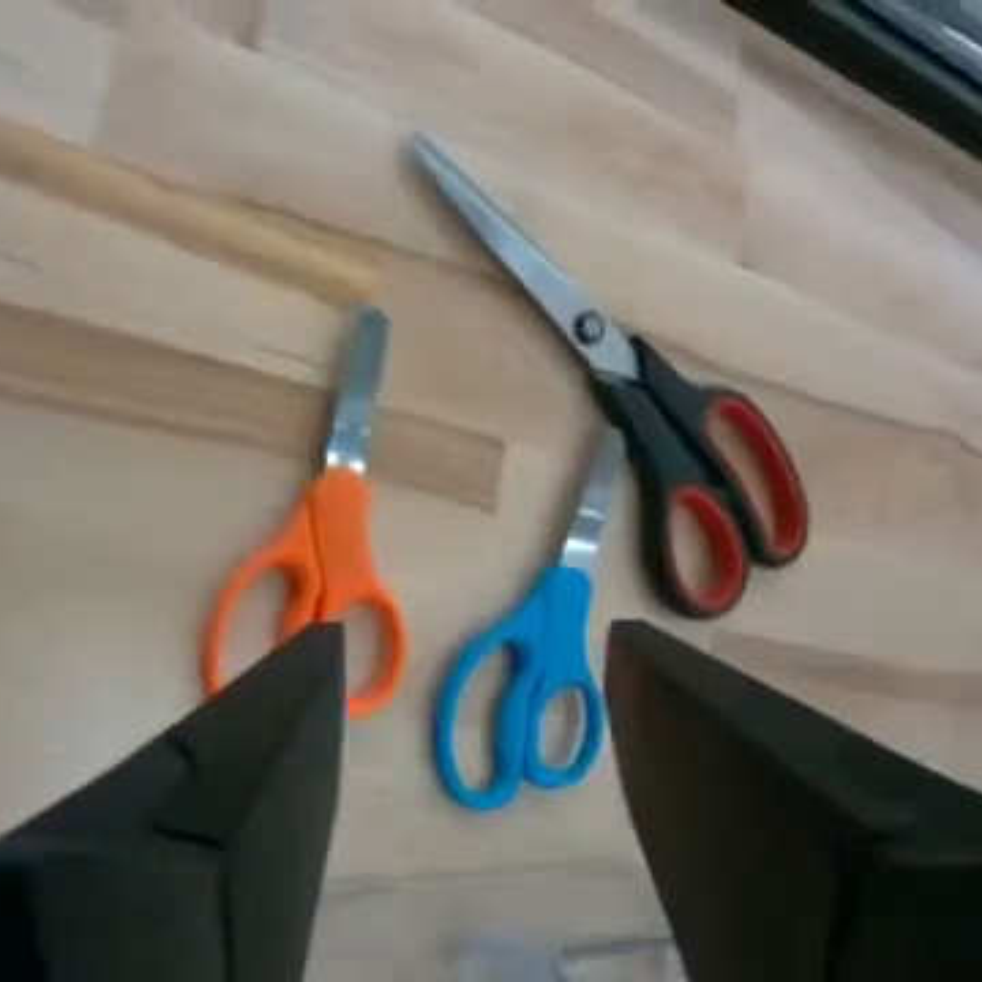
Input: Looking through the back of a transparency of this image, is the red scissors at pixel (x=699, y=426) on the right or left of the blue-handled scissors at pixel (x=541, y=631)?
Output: Left.
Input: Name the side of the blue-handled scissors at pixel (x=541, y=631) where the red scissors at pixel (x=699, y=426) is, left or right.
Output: Right.
